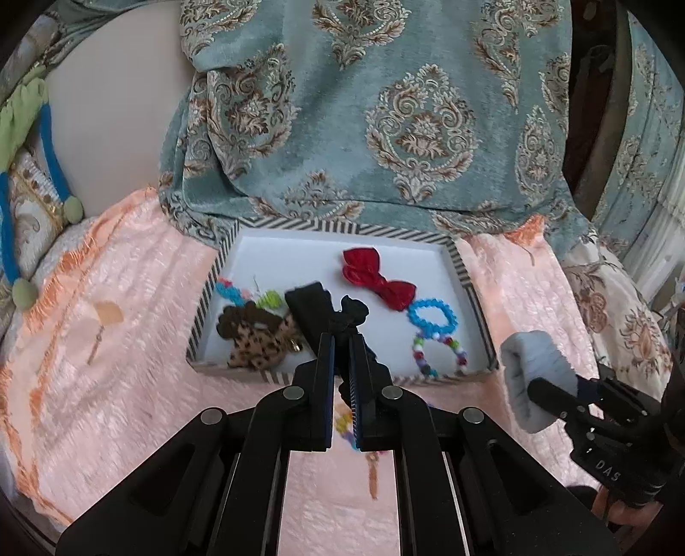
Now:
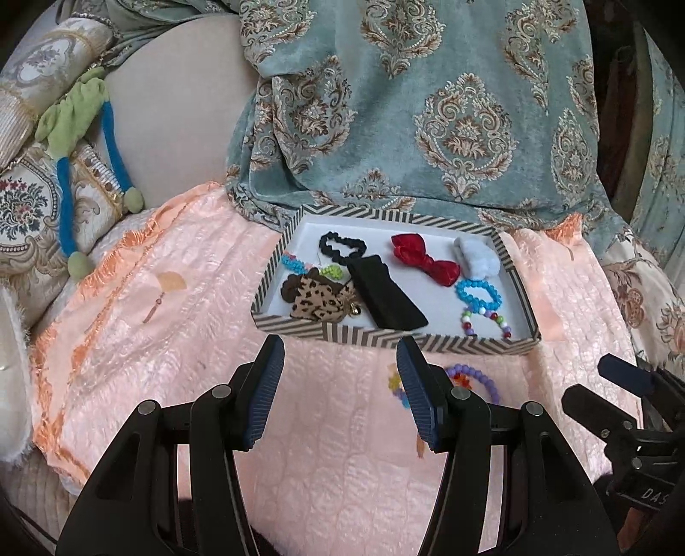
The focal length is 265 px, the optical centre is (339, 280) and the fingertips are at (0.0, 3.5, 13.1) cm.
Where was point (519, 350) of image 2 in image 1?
[475, 378]
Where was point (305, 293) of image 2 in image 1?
[242, 343]
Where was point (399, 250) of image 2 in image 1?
[347, 270]
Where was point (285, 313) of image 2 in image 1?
[222, 358]
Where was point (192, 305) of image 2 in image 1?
[131, 343]
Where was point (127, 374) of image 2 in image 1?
[81, 427]
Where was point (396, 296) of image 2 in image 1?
[339, 329]
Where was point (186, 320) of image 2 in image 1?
[126, 366]
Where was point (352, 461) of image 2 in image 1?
[307, 507]
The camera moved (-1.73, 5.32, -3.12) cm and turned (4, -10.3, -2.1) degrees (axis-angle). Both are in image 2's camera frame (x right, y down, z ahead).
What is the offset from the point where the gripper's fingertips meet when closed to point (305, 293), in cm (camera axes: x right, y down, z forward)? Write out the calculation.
In image 1: (242, 343)
Lens distortion: small
With the camera's turn undone = (242, 343) rotated by (-4, 10.3, 2.1) degrees = (289, 357)
Shift in y = 357 - 293 = 64 px
Pixels from centre = 357 - 280 = 77 px
Depth = (focal length × move down - pixels from centre × move ahead) / shift = (265 × 5.32 - 77 × (-3.12)) / 64 = (1409.8 - (-240.24)) / 64 = 1650.04 / 64 = 25.8 cm
Right of the camera = (x - centre x) × depth / focal length = (305 - 339) × 25.8 / 265 = -3.3 cm
Down from the camera = (y - centre y) × depth / focal length = (293 - 280) × 25.8 / 265 = 1.3 cm
Offset = (right, down, depth) - fingertips = (-3.3, 1.3, 25.8) - (0.0, 3.5, 13.1) = (-3.3, -2.2, 12.7) cm
Between the fingers? no
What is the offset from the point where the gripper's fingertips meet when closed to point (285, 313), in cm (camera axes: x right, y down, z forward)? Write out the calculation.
In image 1: (222, 358)
Lens distortion: too large to triangulate
Depth by eye ≈ 30.0 cm
Right of the camera ≈ -6.2 cm
Down from the camera ≈ 3.9 cm
Offset = (right, down, depth) - fingertips = (-6.2, 3.9, 30.0) - (0.0, 3.5, 13.1) = (-6.2, 0.4, 16.9) cm
Between the fingers? no
